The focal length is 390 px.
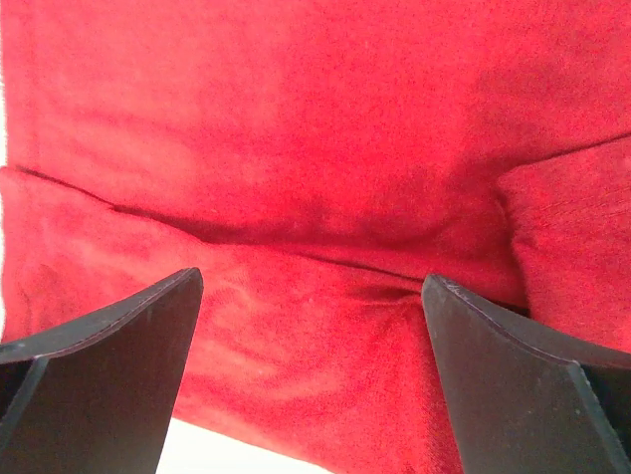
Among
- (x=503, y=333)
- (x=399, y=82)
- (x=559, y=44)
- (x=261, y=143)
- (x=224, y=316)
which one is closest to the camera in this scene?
(x=503, y=333)

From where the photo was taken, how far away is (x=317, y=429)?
19.8 centimetres

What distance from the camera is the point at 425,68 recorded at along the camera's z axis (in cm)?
14.9

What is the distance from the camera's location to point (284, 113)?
6.96 inches

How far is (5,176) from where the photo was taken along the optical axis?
0.893ft

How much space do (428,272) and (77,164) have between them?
218 mm

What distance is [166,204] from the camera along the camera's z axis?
21.5 cm

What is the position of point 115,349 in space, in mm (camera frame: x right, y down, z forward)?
(-46, 26, 89)

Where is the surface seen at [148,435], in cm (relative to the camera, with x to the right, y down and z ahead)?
(-4.6, 5.4, 10.6)

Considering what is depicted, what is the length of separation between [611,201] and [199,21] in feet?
0.628

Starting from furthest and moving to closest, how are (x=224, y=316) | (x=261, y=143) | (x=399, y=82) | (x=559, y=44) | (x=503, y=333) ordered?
(x=224, y=316), (x=261, y=143), (x=399, y=82), (x=559, y=44), (x=503, y=333)

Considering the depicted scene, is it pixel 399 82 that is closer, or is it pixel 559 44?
pixel 559 44

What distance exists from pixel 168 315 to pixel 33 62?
224 mm

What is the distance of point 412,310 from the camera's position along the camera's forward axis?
166 mm

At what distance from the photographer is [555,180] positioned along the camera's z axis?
137mm

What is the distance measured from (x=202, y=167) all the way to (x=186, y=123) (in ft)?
0.080

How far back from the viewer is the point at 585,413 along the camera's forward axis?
60 millimetres

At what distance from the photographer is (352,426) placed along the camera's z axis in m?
0.188

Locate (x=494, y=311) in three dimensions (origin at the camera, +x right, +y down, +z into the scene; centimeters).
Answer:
(4.7, 2.0, 10.2)

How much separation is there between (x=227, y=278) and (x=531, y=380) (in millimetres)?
156

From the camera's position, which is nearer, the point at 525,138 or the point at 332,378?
the point at 525,138

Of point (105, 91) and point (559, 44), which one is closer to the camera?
point (559, 44)

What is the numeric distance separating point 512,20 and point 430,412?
15.8 cm
